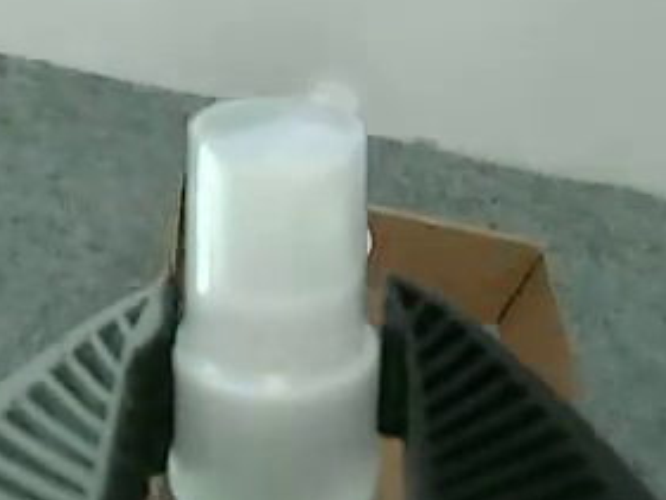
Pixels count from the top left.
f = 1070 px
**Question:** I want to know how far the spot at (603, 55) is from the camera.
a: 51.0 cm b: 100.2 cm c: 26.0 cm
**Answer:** a: 51.0 cm

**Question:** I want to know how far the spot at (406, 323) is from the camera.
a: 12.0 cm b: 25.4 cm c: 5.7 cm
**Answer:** a: 12.0 cm

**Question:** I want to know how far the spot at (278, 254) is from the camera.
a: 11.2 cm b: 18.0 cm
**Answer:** a: 11.2 cm

